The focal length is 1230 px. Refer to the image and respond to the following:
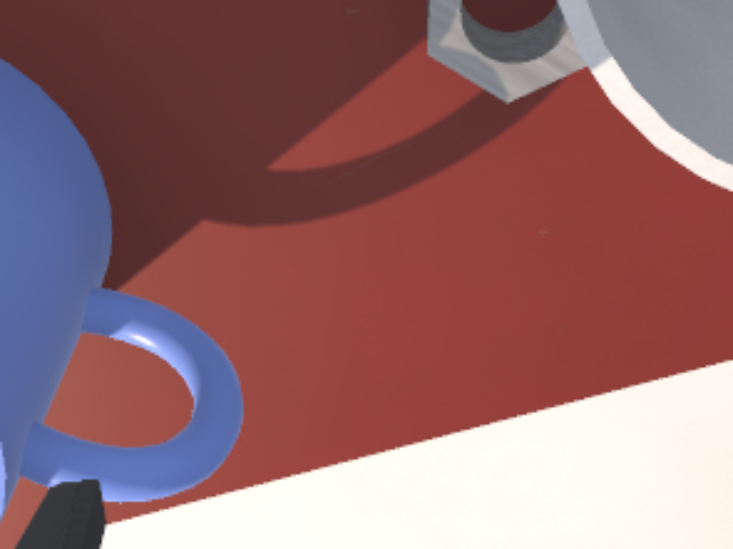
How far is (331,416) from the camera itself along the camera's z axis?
30.1cm

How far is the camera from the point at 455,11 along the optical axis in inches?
9.01

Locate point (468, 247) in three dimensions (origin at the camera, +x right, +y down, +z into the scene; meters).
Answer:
(0.023, -0.006, 0.275)

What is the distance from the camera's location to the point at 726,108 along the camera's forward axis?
16.1 cm

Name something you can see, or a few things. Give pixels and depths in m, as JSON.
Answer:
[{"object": "nut", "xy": [473, 40], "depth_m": 0.235}]

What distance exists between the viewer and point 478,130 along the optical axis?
260 mm

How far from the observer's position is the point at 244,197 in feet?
0.888

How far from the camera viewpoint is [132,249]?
279mm

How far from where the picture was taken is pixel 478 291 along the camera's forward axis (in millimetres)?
281

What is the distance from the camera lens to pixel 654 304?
0.281m
